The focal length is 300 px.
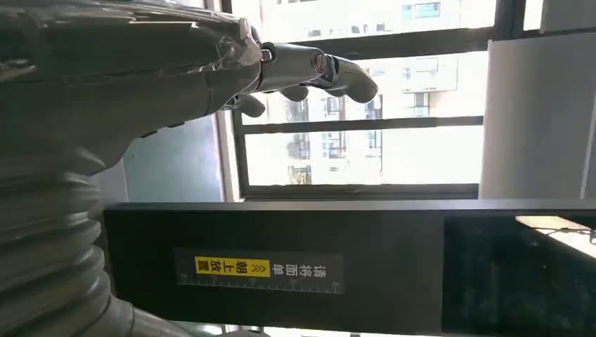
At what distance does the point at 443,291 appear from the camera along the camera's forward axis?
0.278 metres

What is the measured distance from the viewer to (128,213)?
0.356 m

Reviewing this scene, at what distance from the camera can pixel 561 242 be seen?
0.259 meters

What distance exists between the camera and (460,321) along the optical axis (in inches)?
10.87

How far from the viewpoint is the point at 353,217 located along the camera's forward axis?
0.293 meters

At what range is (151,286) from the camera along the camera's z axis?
356mm

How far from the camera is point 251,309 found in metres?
0.326

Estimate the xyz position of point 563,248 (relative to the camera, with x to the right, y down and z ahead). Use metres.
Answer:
(0.224, 0.065, 0.259)

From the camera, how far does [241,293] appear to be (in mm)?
328

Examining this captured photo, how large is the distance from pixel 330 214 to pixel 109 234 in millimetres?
273

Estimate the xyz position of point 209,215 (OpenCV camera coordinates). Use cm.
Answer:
(-10.5, 4.7, 33.2)

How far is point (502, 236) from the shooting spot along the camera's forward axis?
0.267 m

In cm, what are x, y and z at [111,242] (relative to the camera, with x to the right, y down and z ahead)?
(-23.4, 8.4, 36.4)
